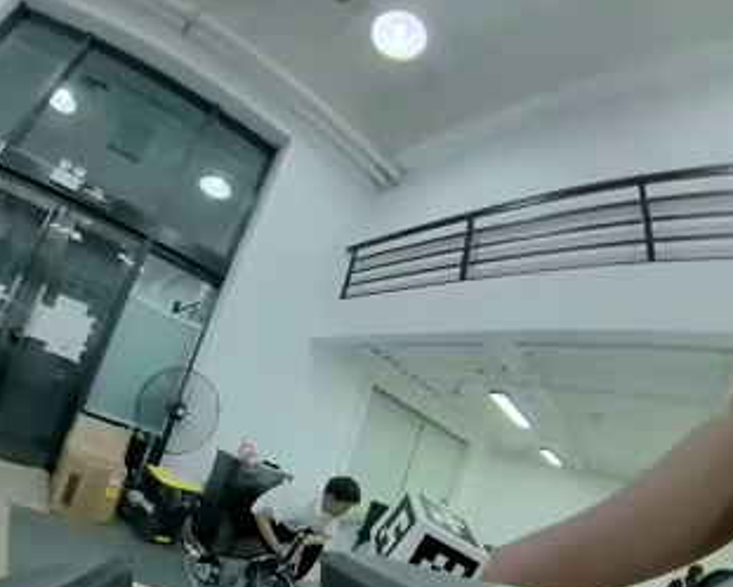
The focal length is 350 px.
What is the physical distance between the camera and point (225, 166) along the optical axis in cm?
402.5

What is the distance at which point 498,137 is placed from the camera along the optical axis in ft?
13.869

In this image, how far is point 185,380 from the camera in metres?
3.016

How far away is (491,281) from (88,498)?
3.504 metres

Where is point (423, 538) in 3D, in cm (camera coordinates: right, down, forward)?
(5.2, 16.8, 22.5)

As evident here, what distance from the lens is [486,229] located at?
356.5 cm

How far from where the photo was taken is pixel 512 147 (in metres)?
4.001

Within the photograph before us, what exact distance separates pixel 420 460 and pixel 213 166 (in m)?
5.443

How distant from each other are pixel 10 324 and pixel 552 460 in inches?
297.83

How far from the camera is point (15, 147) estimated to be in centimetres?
226.6

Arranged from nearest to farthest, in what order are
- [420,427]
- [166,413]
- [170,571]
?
[170,571] → [166,413] → [420,427]

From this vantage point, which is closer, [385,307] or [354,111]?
[385,307]

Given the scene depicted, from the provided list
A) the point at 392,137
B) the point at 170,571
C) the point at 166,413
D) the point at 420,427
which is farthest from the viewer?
the point at 420,427

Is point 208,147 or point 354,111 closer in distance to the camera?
point 208,147

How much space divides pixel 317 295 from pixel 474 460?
5.080m

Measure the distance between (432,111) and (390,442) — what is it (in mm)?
4420

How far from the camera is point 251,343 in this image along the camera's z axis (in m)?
3.566

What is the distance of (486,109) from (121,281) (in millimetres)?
4269

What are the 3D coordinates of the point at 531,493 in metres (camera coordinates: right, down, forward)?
(3.170, 3.287, 5.889)

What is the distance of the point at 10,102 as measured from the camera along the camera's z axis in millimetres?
2290

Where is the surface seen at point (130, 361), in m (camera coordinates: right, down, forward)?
(-2.175, 0.568, 2.795)

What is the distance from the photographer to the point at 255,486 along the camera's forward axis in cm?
263.2
